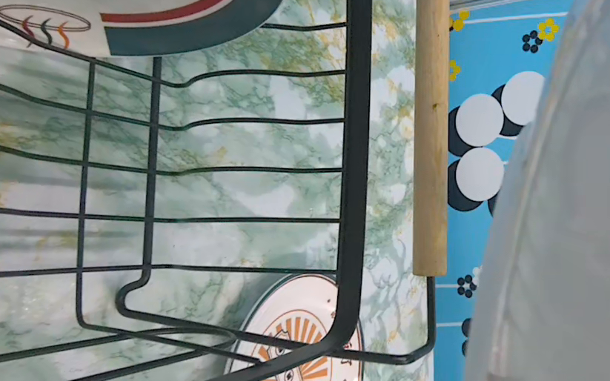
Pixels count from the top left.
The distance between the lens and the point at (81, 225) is 33.4 cm.
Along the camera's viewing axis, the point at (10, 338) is 31.0 cm out.
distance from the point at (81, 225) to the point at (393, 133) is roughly 37.8 cm
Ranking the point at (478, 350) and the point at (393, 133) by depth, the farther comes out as the point at (393, 133).
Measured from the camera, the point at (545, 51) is 67.1 cm away.
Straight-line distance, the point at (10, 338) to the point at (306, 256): 23.2 cm.
